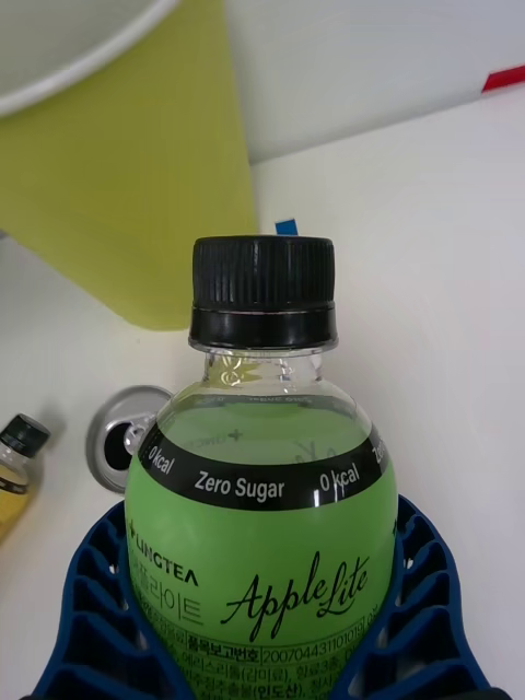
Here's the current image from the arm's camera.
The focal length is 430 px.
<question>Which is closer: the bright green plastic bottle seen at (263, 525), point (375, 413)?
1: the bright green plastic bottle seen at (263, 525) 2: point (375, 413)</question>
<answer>1</answer>
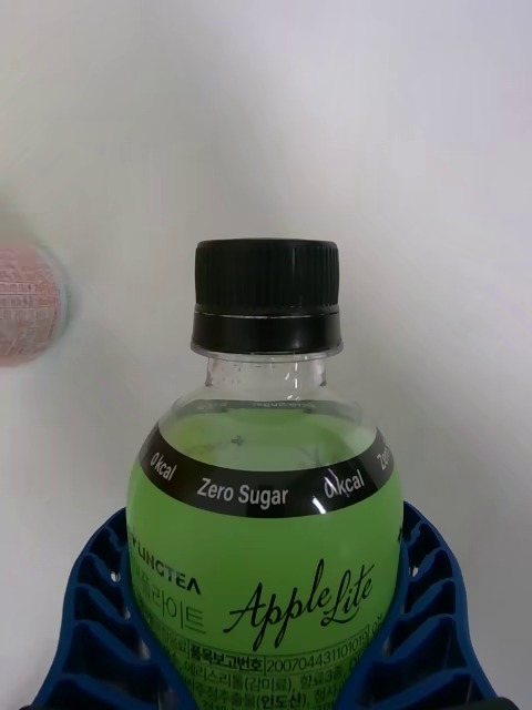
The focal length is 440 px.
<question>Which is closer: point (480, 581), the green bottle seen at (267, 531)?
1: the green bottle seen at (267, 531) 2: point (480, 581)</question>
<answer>1</answer>
